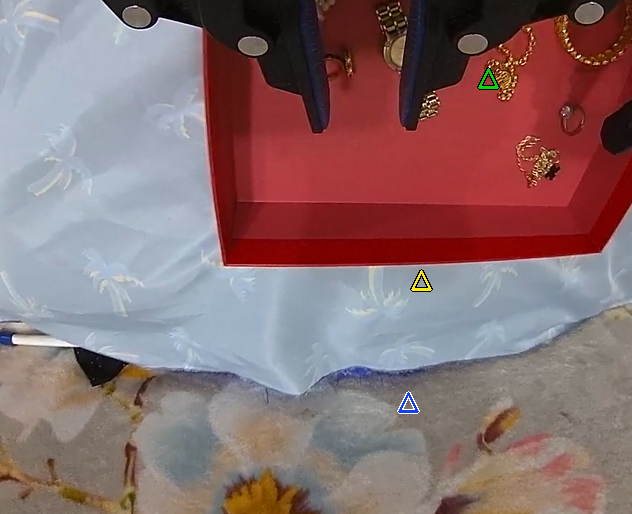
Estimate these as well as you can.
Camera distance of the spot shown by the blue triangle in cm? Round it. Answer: That's 31 cm.
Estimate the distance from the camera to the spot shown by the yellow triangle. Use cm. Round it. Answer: 25 cm.
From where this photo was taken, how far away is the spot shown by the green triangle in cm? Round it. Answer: 17 cm.
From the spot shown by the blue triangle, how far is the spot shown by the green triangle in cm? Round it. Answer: That's roughly 26 cm.
